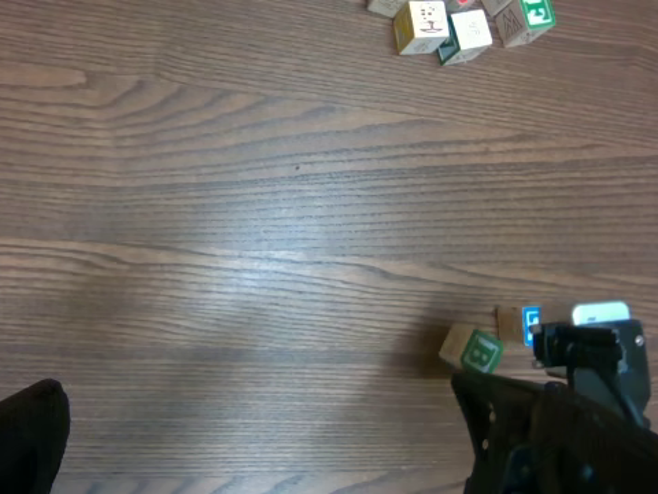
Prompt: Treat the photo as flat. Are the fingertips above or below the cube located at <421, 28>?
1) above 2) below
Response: 2

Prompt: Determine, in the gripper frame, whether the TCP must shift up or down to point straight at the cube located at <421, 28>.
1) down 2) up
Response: 2

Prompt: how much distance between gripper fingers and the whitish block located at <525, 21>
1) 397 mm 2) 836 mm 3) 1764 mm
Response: 1

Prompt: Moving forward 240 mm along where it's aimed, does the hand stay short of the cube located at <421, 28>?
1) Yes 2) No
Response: 1

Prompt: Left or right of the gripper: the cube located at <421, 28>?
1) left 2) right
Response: 2

